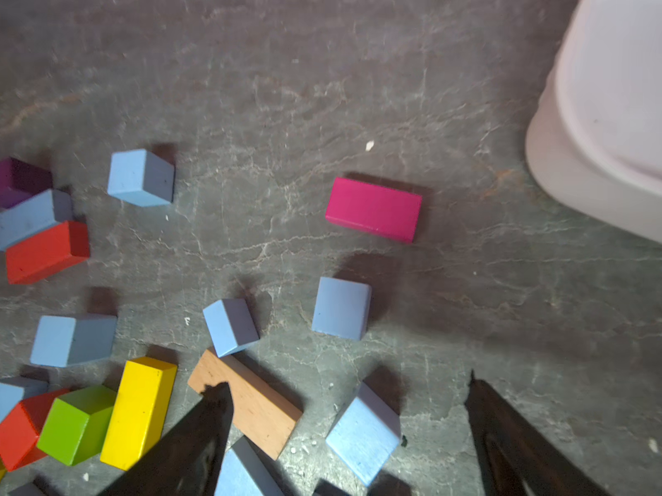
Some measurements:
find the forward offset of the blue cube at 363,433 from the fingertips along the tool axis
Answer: 2.7 cm or so.
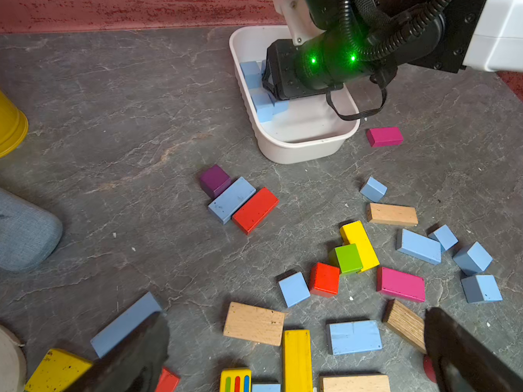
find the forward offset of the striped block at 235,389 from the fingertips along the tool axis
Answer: 6.9 cm or so.
